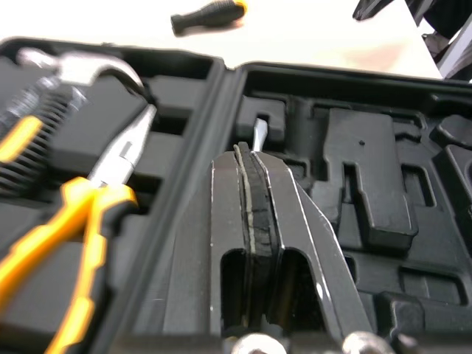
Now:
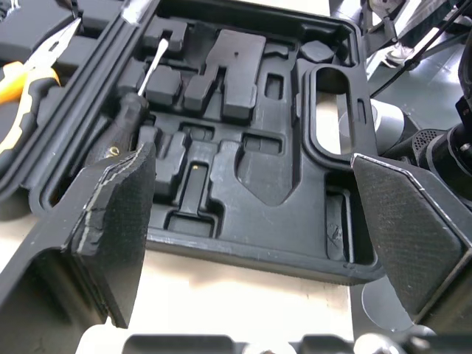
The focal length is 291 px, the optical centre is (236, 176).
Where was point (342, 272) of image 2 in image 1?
out of view
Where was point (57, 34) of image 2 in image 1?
[128, 130]
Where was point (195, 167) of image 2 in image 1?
hidden
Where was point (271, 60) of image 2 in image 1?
[399, 145]
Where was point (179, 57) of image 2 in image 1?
[280, 147]
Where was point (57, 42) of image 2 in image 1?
[130, 142]
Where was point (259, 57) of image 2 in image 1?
[394, 147]
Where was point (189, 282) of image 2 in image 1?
out of view
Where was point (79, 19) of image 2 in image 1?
[152, 107]
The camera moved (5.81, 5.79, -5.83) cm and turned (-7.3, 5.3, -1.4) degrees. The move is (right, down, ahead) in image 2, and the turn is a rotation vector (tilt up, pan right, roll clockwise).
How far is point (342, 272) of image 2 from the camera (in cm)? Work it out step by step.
In image 1: out of view, so can't triangulate
Estimated depth ≈ 13.9 cm
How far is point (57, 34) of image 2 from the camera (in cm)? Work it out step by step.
In image 1: (128, 130)
Lens distortion: small
Corrected for the turn = (128, 130) rotated by (7.3, -5.3, 1.4) degrees = (94, 85)
Disparity in y = 85 - 34 = 51 px
Pixels from centre = 85 - 176 = -91 px
Depth = (focal length * move down - pixels from centre * move ahead) / disparity = (291 * 5.79 - (-91) * (-5.83)) / 51 = (1684.89 - 530.53) / 51 = 1154.36 / 51 = 22.6 cm
